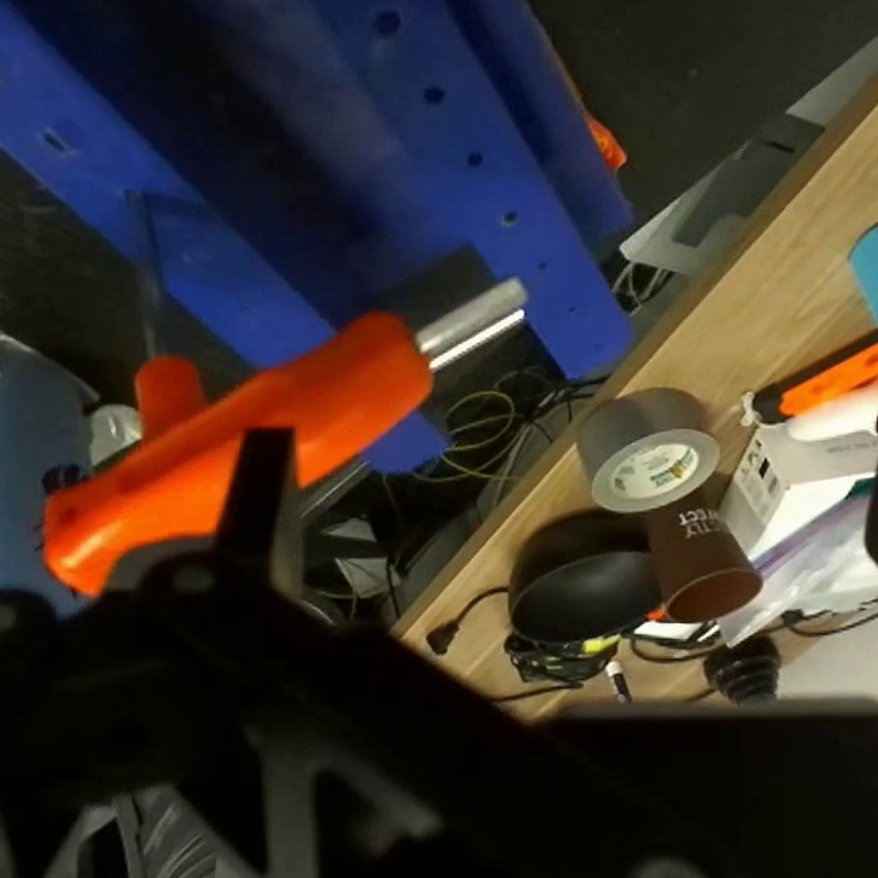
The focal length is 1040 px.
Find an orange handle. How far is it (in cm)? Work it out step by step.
Pixel: (355, 383)
Opposite edges: (45, 521), (408, 332)
Apparent size = √((408 - 45)² + (521 - 332)²) = 409 px
Actual size ≈ 7.4 cm
Depth = focal length × actual size / apparent size = 1040 × 7.4 / 409 = 18.8 cm
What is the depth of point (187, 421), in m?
0.188
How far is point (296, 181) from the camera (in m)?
0.343
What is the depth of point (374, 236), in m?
0.369
